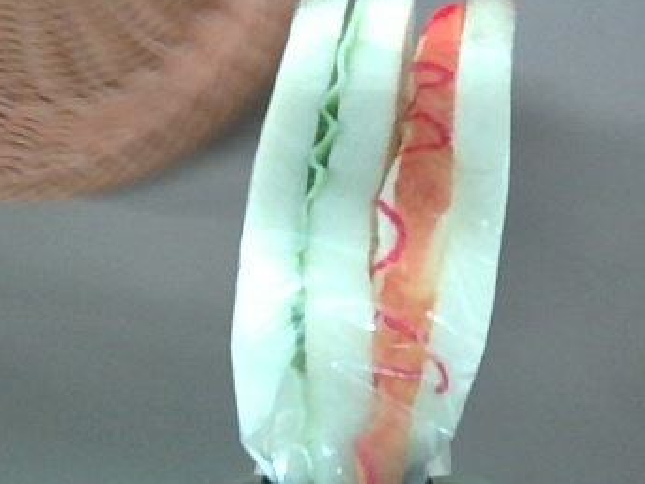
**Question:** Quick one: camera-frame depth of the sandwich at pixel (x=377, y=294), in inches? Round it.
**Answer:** 5

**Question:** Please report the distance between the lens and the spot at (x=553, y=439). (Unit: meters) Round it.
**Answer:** 0.39

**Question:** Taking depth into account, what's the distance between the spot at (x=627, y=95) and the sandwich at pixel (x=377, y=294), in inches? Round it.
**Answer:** 10

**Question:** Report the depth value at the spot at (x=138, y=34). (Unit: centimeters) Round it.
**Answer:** 33

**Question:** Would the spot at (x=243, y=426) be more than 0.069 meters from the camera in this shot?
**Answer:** yes

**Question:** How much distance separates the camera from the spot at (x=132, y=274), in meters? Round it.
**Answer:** 0.39

